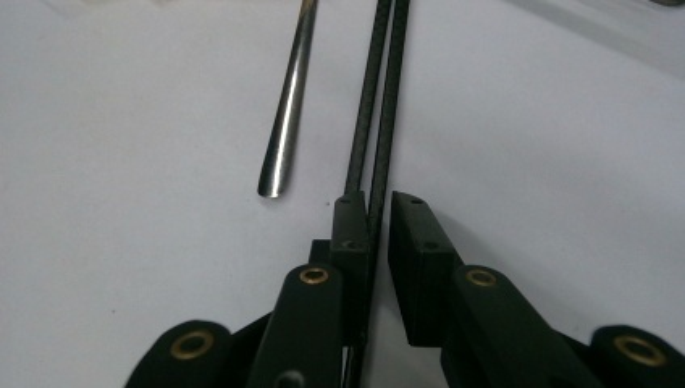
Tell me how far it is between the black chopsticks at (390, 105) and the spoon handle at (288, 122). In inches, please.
1.5 inches
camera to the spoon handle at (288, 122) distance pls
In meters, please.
0.130 meters
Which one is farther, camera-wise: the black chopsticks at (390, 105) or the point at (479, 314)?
The black chopsticks at (390, 105)
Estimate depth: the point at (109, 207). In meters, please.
0.123 meters
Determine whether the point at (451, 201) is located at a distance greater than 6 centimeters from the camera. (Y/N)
Y
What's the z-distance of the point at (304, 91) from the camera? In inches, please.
5.3 inches
